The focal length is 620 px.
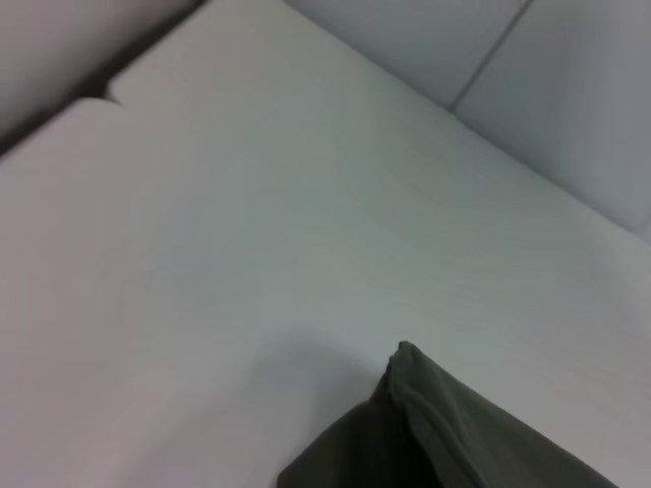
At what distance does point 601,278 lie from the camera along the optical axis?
772 mm

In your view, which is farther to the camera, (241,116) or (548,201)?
(548,201)

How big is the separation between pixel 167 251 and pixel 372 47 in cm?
71.7

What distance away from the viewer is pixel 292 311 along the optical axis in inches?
15.16

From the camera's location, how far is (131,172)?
0.407m

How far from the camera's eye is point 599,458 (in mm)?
429

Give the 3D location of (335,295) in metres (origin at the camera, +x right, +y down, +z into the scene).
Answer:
(0.011, 0.032, 0.421)

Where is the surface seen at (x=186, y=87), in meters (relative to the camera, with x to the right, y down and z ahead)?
(-0.115, -0.140, 0.544)

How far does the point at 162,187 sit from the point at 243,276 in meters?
0.084

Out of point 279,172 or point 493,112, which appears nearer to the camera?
point 279,172

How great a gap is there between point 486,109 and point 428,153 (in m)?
0.276

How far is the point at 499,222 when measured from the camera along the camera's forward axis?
0.725 metres

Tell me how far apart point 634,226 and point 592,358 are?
62.1cm

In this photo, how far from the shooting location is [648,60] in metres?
0.948

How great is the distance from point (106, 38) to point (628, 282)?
700mm

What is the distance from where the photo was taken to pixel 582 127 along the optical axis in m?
1.008

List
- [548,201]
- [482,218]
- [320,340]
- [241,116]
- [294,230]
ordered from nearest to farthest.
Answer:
[320,340] < [294,230] < [241,116] < [482,218] < [548,201]

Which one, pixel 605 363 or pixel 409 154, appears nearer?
pixel 605 363

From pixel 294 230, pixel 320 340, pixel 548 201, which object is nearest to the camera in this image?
pixel 320 340

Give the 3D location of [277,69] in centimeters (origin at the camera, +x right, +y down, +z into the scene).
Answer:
(-4.8, -20.5, 71.4)

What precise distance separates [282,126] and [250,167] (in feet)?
0.338

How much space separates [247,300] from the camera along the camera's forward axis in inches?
14.70

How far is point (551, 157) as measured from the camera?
3.397 feet
